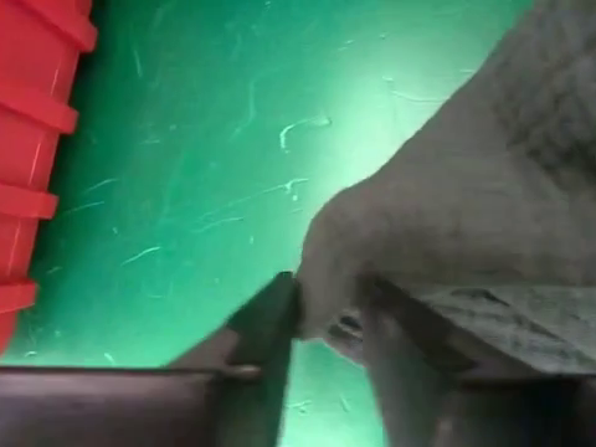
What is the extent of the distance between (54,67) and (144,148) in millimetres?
40

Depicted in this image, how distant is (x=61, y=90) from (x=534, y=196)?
0.511 ft

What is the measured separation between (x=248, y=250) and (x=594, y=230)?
0.314 feet

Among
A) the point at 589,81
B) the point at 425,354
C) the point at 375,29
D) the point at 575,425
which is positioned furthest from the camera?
the point at 375,29

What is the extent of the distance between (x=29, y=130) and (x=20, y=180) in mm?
17

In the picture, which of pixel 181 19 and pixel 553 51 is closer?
pixel 553 51

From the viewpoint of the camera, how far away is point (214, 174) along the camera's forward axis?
143mm

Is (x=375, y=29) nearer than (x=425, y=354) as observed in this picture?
No

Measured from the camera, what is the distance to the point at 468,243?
104 mm

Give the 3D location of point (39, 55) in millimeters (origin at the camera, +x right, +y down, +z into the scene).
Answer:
(-86, -56, 130)

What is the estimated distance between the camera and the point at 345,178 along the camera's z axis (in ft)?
0.42

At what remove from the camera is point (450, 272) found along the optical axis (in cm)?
10.6

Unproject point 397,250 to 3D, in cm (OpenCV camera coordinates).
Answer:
(2.6, 0.7, 10.7)

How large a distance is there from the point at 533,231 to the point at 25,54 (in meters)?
0.16

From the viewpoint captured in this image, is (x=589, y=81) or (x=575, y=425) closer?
(x=575, y=425)

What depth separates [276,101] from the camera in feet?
0.46

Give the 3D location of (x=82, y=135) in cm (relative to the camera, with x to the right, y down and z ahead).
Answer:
(-8.9, -3.6, 16.3)

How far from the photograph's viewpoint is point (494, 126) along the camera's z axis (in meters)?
0.11

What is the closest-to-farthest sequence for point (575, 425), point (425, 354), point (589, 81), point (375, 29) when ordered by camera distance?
point (575, 425)
point (425, 354)
point (589, 81)
point (375, 29)

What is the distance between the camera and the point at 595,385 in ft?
0.12

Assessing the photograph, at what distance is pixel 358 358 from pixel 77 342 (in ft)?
0.35

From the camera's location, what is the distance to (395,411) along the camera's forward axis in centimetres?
8.9

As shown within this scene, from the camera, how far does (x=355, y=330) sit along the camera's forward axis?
0.11 m
